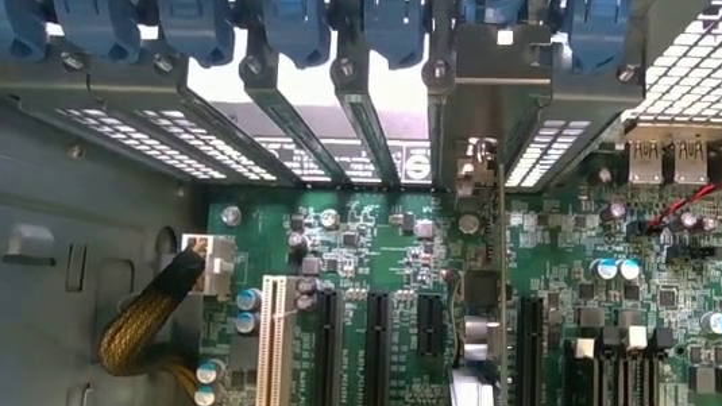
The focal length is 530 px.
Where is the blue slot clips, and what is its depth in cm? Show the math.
Position in the image: (392, 8)
Edge pixels: (365, 14), (424, 14)
Apparent span = 424 - 365 = 59 px
Real span ≈ 1.2 cm
Depth = focal length · real span / apparent span = 530 · 1.2 / 59 = 10.8 cm
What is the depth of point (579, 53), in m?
0.108
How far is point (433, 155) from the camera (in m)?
0.173
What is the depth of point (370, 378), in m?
0.216
